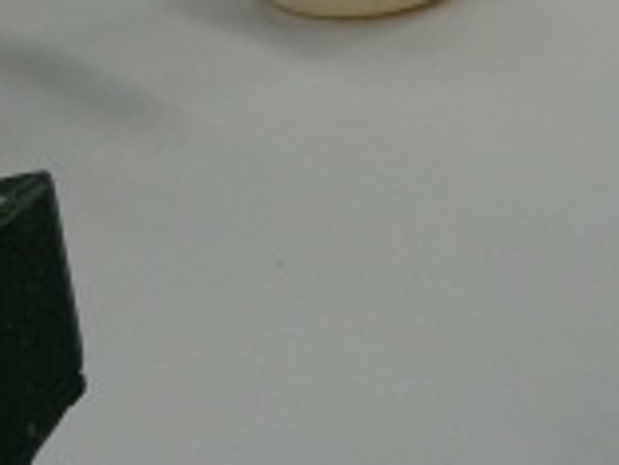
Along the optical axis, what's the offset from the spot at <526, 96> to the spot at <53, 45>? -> 0.091 m
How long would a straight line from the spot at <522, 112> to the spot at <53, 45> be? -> 0.204 m
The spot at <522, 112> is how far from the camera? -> 0.274 m
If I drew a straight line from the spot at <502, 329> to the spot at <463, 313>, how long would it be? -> 0.011 m
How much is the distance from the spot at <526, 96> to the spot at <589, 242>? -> 0.082 m
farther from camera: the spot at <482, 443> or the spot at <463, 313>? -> the spot at <463, 313>
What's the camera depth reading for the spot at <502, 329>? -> 0.197 m
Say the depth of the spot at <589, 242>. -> 0.216 m
